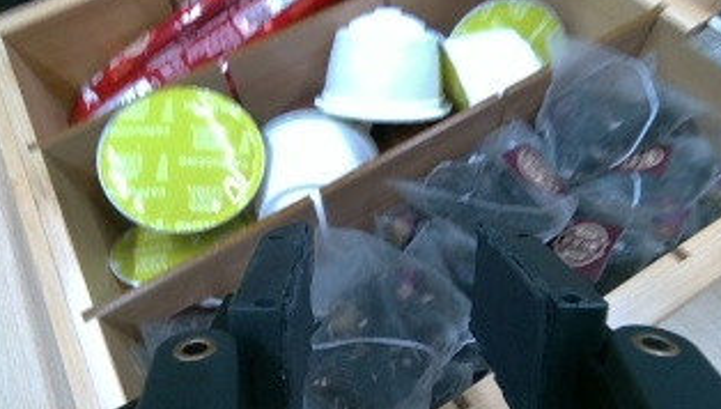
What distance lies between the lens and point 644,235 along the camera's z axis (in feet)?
0.47

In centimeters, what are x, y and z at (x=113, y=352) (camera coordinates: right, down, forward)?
(-6.3, 3.8, 12.5)

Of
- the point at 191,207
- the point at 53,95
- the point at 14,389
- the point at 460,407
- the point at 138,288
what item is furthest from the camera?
the point at 53,95

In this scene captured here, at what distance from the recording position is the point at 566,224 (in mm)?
141

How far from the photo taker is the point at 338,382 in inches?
4.93

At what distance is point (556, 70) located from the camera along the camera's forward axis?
0.535 feet

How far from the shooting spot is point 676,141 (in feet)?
0.55

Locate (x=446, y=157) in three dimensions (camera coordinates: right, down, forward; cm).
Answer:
(2.7, -1.5, 16.1)

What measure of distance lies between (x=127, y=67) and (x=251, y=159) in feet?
0.29

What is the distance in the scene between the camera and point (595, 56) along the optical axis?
0.17 m

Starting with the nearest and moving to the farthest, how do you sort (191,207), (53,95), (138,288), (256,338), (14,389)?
(256,338), (138,288), (191,207), (14,389), (53,95)

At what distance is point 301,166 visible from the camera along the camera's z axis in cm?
16.9

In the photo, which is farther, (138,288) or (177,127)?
(177,127)

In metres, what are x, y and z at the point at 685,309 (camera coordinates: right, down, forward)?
(0.128, 0.041, 0.196)

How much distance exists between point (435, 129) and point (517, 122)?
0.099 ft

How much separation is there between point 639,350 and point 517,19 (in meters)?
0.17

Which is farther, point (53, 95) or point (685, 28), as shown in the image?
point (53, 95)

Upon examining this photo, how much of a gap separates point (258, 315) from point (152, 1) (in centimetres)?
19.8

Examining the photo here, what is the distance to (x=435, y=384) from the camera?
0.12 m

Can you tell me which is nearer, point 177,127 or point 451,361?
point 451,361

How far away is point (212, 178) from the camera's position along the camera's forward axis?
16.2cm

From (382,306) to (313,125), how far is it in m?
0.07

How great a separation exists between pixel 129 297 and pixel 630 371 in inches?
4.67
